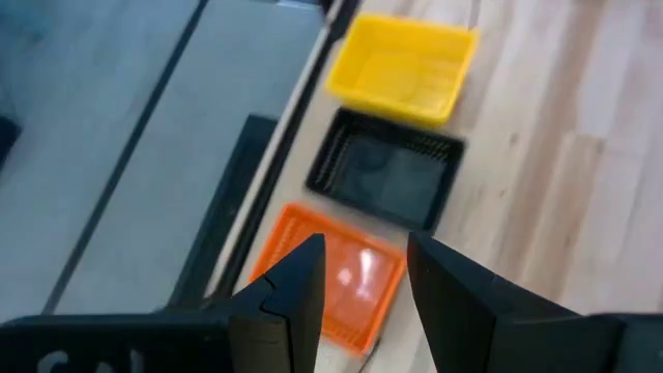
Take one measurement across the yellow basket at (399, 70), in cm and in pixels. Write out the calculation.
True size ~ 15.6 cm
Edge pixels: (341, 52), (462, 82)
Size in the image = sqrt((462 - 341)**2 + (82 - 52)**2) = 125 px
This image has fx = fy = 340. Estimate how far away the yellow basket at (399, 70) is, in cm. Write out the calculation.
Depth = focal length * true size / size in the image = 340 * 15.6 / 125 = 42.4 cm
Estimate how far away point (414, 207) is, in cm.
41.4
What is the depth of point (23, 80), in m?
2.301
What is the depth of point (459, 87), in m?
0.373
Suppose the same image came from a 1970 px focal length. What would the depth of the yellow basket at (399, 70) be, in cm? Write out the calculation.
Depth = focal length * true size / size in the image = 1970 * 15.6 / 125 = 245.9 cm
